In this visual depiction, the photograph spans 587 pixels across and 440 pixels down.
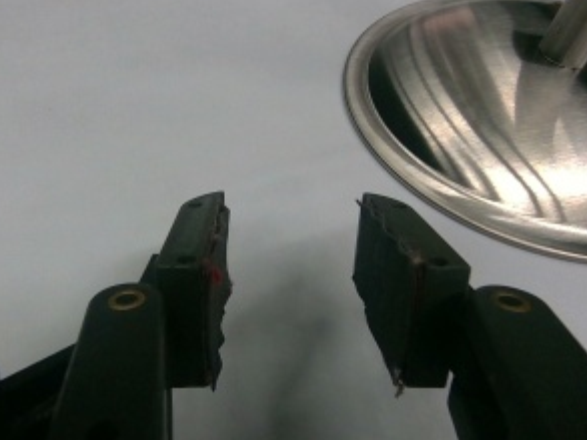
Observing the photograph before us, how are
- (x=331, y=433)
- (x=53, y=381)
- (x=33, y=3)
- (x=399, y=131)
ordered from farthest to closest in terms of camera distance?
(x=33, y=3) → (x=399, y=131) → (x=331, y=433) → (x=53, y=381)

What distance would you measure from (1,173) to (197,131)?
6.8 cm

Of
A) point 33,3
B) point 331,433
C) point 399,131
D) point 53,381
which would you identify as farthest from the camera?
point 33,3

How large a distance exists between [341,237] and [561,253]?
6.1 cm

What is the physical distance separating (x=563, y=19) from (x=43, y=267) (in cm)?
18.7

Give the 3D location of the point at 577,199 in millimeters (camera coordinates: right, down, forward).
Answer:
(86, -6, 141)

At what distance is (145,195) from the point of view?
13.5 cm

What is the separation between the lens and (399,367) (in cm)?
7.0

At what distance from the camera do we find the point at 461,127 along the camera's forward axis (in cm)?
15.7

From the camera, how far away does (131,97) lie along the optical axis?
0.533 feet

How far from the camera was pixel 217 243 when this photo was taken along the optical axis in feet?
0.257

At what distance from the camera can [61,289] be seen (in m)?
0.115

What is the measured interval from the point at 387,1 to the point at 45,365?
0.214 metres

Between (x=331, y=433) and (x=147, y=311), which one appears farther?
(x=331, y=433)

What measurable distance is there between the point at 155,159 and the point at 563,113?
14.4 cm

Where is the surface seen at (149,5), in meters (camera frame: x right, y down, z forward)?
(-0.070, -0.104, 0.202)

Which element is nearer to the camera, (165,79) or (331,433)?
(331,433)

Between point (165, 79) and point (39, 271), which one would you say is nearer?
point (39, 271)

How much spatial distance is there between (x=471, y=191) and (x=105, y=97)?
0.446 feet

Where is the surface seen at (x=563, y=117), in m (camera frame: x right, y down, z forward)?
(0.094, -0.036, 0.160)

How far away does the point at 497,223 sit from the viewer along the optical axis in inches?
5.31

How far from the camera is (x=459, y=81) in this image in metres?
0.170

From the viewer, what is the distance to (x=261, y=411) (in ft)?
0.330
